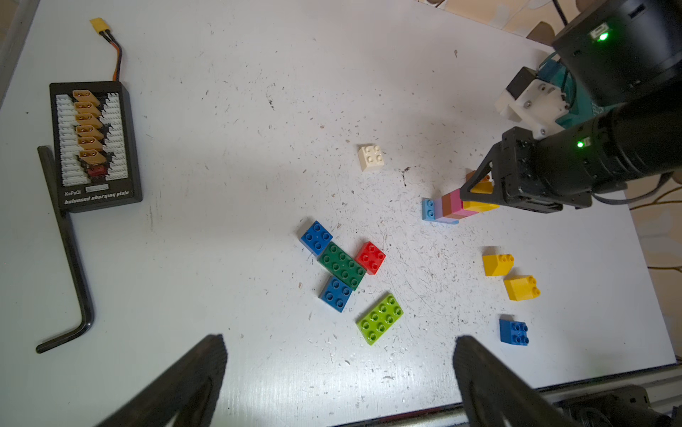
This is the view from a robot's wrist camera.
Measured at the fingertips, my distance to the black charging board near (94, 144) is 346 mm.
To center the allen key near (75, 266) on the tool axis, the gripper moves 280 mm to the left and 73 mm down.
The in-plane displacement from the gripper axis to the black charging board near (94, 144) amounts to 275 mm to the left and 33 mm up.
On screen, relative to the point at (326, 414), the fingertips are higher.
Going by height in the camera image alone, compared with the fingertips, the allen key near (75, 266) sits higher.
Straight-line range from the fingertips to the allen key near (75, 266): 321 mm.
